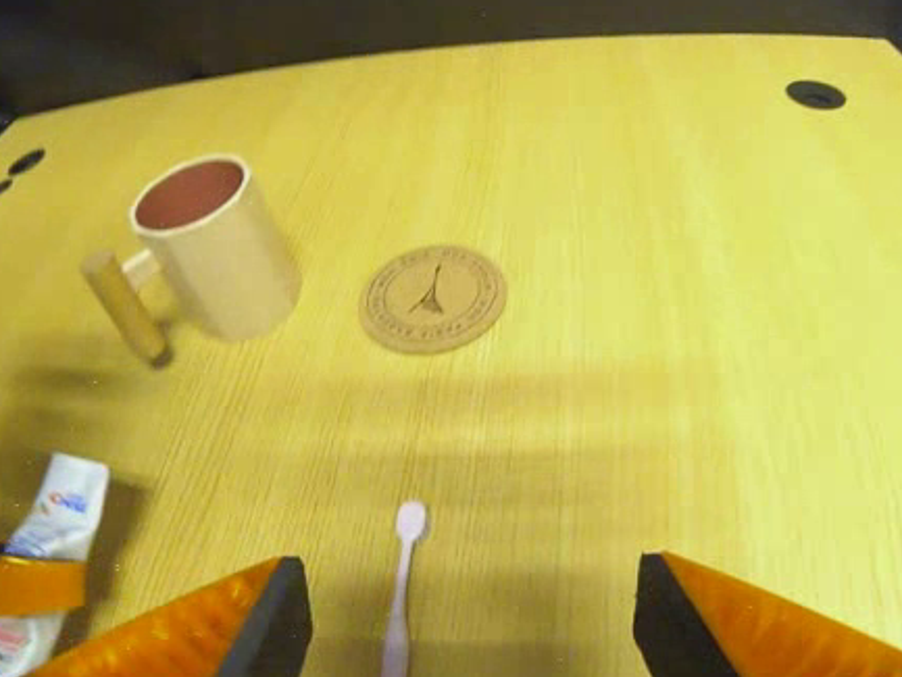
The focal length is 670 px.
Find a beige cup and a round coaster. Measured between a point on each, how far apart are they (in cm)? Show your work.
Beige cup: at (217, 294), depth ≈ 38.3 cm
Round coaster: at (440, 290), depth ≈ 41.0 cm
Difference across the image ≈ 13.3 cm
Depth difference = 41.0 - 38.3 = 2.7 cm
Total distance = √(difference across the image² + depth difference²) = √(13.3² + 2.7²) = 13.6 cm
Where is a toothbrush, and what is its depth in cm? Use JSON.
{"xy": [411, 509], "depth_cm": 29.9}
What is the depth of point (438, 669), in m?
0.240
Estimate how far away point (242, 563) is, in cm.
29.1
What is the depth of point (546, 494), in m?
0.297
